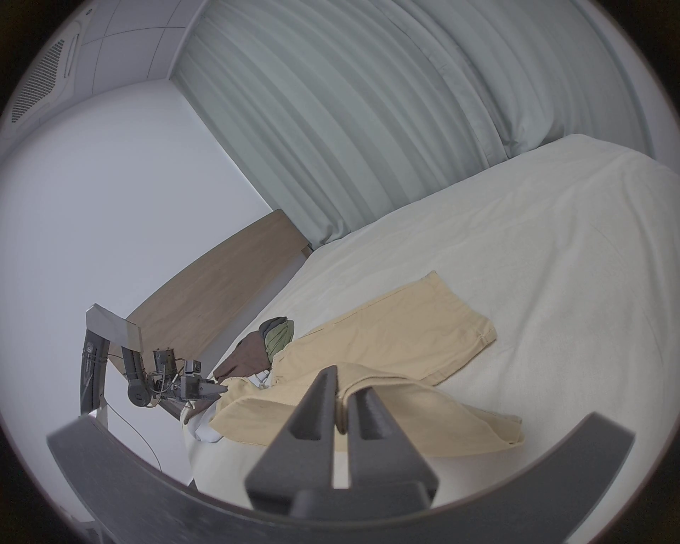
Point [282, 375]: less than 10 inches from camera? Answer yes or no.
no
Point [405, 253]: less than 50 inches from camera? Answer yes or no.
yes
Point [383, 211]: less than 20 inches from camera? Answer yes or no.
no
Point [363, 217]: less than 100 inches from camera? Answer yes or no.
yes
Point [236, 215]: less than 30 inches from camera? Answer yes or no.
no
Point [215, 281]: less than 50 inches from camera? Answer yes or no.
yes
